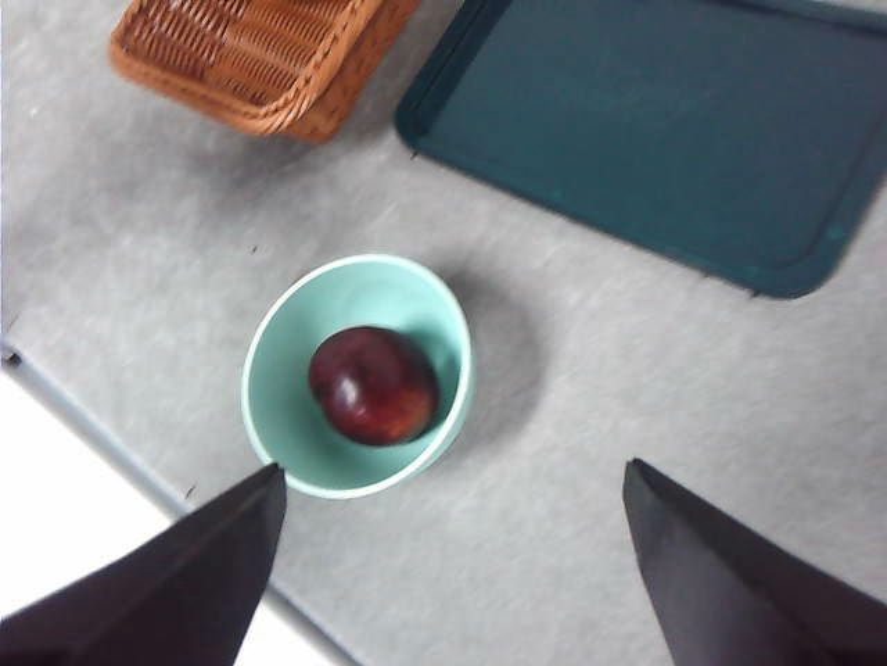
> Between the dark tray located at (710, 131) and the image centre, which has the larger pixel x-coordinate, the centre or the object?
the object
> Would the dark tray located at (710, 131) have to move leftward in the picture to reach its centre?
yes
